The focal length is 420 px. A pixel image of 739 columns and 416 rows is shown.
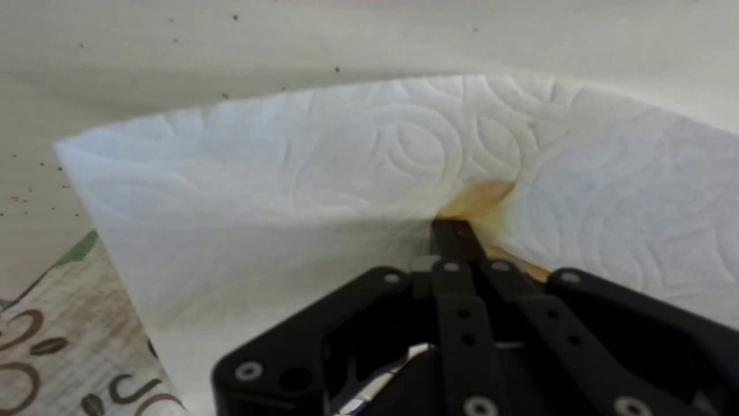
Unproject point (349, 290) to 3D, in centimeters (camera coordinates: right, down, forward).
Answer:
(-0.6, 2.2, 11.4)

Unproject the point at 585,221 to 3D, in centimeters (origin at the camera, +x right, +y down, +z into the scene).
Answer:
(7.6, 0.4, 15.1)

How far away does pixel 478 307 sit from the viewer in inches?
3.90

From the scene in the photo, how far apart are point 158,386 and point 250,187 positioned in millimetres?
72

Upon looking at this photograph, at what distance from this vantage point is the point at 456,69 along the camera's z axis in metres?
0.126

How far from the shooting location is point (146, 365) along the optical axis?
0.137 m

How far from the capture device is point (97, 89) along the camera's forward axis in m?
0.147

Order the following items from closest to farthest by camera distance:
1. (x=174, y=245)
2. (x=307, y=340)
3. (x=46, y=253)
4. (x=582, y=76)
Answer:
(x=307, y=340) → (x=582, y=76) → (x=174, y=245) → (x=46, y=253)

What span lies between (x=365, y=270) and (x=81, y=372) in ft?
0.311

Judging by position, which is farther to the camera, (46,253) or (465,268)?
(46,253)

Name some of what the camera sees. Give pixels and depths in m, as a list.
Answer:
- white embossed paper towel (347, 155): 0.139 m

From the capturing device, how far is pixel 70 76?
5.71 inches

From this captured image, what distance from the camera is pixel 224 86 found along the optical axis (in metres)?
0.140

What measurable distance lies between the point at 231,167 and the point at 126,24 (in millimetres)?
53

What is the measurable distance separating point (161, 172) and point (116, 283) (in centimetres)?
4.5

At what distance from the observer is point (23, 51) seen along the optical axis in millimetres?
141

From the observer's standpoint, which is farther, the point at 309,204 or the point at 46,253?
the point at 46,253

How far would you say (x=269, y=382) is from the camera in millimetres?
83
